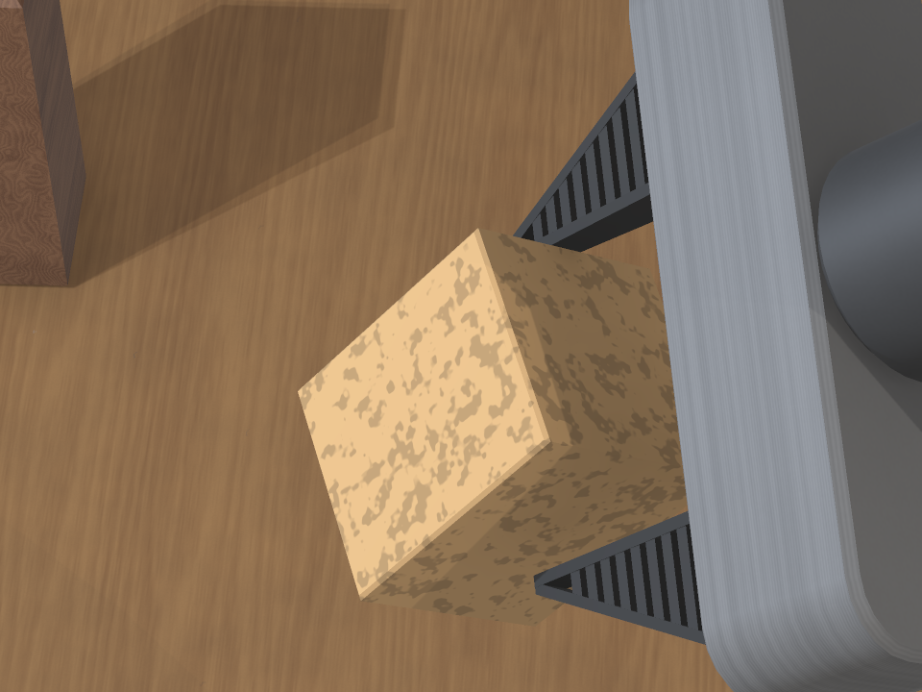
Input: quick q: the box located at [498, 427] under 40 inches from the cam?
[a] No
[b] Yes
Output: b
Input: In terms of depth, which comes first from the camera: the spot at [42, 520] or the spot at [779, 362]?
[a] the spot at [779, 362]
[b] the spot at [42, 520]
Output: a
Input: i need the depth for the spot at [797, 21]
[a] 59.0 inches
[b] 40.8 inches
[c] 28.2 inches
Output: c
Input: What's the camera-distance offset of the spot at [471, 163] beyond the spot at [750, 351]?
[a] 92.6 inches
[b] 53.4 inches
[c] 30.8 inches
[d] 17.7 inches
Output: b
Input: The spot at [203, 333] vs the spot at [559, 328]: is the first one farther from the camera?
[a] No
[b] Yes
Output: b
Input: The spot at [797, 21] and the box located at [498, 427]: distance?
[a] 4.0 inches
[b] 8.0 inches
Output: a
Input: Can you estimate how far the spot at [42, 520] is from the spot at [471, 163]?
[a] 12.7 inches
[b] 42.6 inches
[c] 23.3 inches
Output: a
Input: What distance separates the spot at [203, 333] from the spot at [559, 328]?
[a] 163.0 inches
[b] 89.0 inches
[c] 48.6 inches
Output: c
